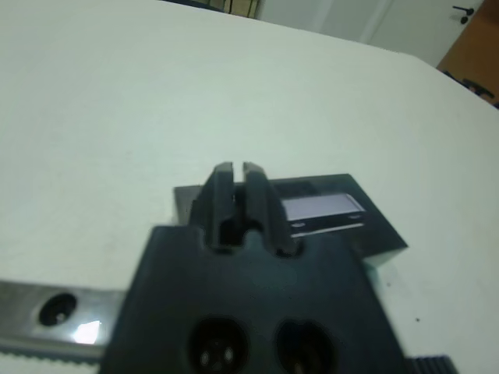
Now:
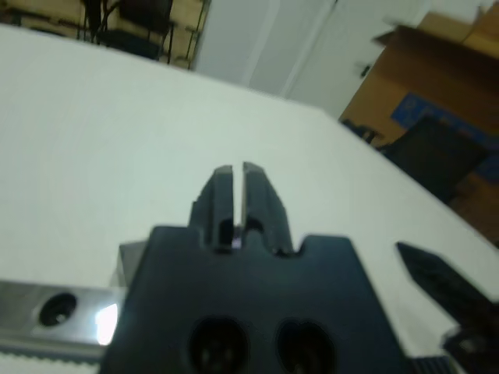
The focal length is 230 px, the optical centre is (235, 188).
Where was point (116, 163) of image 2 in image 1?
[165, 88]
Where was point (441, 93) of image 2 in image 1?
out of view
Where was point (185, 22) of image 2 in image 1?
out of view
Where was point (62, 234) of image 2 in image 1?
[94, 162]
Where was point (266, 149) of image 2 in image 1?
[352, 87]
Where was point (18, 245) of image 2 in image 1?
[38, 170]
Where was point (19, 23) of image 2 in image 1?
out of view
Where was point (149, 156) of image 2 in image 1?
[205, 84]
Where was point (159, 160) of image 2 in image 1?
[217, 89]
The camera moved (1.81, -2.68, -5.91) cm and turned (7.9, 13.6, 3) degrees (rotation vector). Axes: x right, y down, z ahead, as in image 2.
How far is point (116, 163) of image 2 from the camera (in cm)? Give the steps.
Same point in image 1: (165, 88)
Lens distortion: small
Without the rotation = (165, 88) rotated by (-7.9, -13.6, -3) degrees = (100, 121)
Disparity in y = 121 - 163 = -42 px
Pixels from centre = 121 - 188 = -67 px
Depth = (focal length * move down - pixels from centre * move ahead) / disparity = (230 * (-2.68) - (-67) * (-5.91)) / (-42) = (-616.4 - 395.97) / (-42) = -1012.37 / (-42) = 24.1 cm
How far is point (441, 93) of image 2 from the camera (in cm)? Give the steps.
Same point in image 1: out of view, so can't triangulate
Depth by eye: about 158.9 cm
